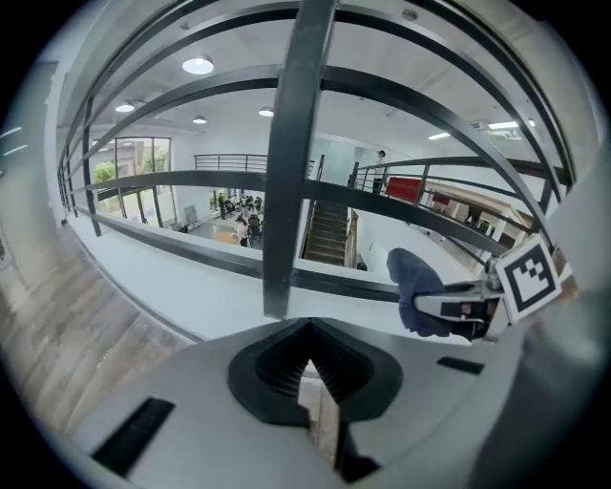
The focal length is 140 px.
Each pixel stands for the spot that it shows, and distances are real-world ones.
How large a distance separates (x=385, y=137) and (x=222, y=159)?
7.063 metres

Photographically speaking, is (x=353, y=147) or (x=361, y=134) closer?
(x=361, y=134)

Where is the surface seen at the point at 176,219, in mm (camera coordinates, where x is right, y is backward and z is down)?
(-6388, -5459, -1256)

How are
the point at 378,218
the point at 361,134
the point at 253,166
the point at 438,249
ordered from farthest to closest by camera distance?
the point at 253,166, the point at 361,134, the point at 378,218, the point at 438,249

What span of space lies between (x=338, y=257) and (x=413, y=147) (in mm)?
5455

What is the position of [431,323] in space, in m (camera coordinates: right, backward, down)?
(0.191, -0.167, 0.122)

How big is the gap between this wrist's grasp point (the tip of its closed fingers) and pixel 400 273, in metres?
0.174

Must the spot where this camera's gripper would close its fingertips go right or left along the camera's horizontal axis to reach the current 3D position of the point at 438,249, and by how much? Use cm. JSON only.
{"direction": "right", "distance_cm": 126.3}

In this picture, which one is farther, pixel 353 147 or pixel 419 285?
pixel 353 147

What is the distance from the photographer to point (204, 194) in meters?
6.976

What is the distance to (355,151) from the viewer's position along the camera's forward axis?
6.198 meters

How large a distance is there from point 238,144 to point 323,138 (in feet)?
13.111

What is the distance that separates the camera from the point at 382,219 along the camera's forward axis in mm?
2351

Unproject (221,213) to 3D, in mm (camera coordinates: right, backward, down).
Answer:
(-5833, -8649, -2120)

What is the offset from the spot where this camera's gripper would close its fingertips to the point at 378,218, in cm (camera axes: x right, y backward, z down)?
(131.3, -242.0, -56.0)

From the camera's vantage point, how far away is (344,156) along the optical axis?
6369 millimetres

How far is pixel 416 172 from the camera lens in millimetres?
4813

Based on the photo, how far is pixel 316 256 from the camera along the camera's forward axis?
13.797 ft

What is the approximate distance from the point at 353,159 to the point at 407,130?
110.75 inches

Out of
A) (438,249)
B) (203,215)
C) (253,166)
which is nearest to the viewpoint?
(438,249)

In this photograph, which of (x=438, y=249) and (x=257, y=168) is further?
(x=257, y=168)

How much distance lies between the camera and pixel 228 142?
521.0 centimetres

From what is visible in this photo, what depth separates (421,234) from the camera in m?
1.450

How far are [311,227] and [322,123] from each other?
4193 millimetres

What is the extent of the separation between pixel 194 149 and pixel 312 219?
696.9 cm

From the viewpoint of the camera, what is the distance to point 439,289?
0.175 metres
